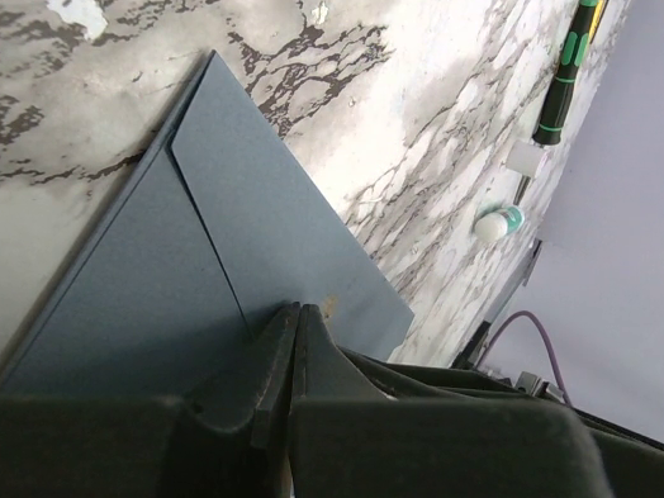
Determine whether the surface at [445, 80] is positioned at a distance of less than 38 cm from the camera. yes
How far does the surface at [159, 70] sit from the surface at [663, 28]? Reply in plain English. Measured point to point, the surface at [663, 28] and the surface at [159, 70] are 66.3 cm apart.
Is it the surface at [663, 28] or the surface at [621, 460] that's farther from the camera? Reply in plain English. Given the surface at [663, 28] and the surface at [621, 460], the farther one from the lens is the surface at [663, 28].
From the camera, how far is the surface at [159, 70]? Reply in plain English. Looking through the camera, the surface at [159, 70] is about 7.8 cm away.
